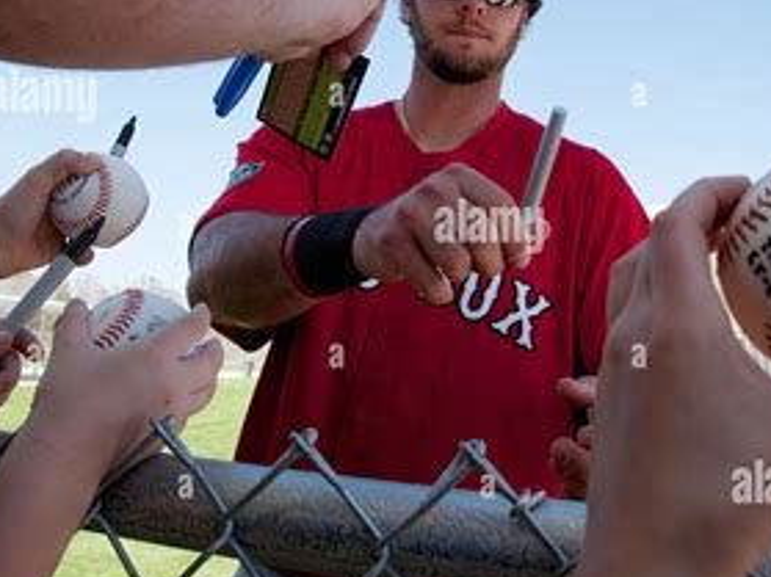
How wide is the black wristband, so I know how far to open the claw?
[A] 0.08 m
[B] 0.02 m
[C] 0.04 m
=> [A] 0.08 m
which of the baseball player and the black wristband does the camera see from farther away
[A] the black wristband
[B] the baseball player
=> [B] the baseball player
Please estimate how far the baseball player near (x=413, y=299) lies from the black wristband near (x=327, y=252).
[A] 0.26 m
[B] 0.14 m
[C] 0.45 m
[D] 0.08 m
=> [A] 0.26 m
